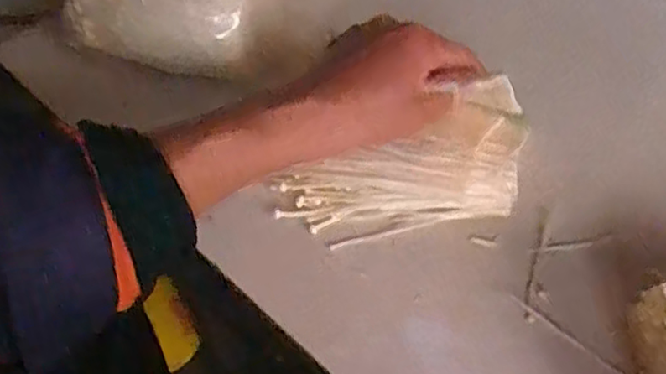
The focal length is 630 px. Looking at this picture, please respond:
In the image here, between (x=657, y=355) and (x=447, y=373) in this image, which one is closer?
(x=657, y=355)

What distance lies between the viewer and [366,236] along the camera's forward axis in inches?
15.93

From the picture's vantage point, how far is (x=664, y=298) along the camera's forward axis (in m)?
0.32

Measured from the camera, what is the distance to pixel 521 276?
1.235ft

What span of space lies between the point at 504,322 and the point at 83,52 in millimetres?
348

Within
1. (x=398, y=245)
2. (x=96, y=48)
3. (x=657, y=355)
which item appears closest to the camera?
(x=657, y=355)

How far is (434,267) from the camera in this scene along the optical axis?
389 millimetres

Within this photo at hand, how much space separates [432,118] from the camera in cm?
37.9

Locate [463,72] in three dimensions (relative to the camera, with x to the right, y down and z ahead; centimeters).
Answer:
(7.8, -6.8, 37.6)

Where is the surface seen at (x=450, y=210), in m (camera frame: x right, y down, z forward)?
(0.074, 0.015, 0.399)

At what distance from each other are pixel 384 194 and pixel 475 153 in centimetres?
6.2

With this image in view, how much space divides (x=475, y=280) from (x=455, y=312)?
0.075 feet

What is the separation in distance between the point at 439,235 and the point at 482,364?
0.08 m

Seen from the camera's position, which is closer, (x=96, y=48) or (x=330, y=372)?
(x=330, y=372)

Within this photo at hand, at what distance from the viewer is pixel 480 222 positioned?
0.39m

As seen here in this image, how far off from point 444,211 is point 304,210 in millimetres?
89

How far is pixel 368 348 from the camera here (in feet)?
1.23

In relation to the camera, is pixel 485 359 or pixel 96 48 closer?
pixel 485 359

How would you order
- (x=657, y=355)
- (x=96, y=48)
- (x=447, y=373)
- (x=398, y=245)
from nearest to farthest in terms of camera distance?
(x=657, y=355), (x=447, y=373), (x=398, y=245), (x=96, y=48)

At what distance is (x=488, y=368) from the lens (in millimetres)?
356

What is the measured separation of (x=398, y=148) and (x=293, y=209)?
7.8 cm

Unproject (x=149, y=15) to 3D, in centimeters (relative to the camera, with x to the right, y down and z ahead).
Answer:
(-12.8, -12.0, 44.2)

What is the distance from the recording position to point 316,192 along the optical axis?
413 millimetres
